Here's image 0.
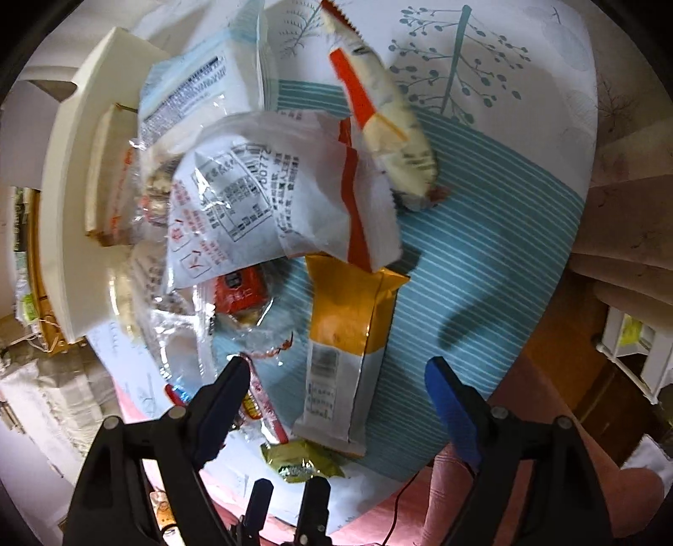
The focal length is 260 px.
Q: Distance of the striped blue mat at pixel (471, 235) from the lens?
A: 119 mm
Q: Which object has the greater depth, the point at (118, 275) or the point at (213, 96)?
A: the point at (118, 275)
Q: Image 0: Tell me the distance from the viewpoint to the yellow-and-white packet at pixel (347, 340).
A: 133 mm
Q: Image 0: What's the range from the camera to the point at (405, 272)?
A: 134 mm
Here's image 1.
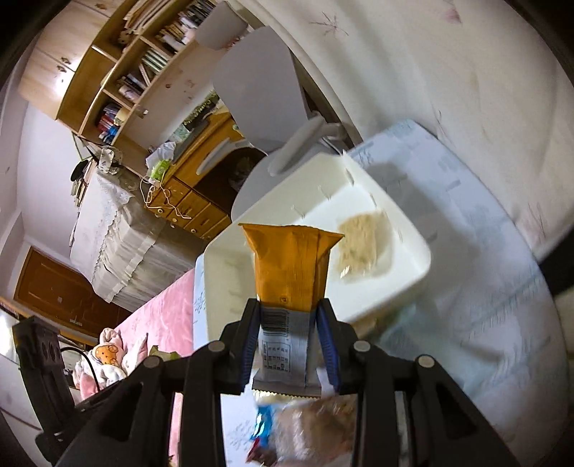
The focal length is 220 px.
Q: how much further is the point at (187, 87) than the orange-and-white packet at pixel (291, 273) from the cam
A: 1021 mm
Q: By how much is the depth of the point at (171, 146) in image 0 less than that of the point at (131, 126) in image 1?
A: 1081 mm
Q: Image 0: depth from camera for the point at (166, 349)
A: 133 mm
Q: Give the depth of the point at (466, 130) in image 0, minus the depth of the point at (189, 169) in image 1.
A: -1008 mm
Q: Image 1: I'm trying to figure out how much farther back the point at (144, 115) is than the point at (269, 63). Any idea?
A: 663 mm
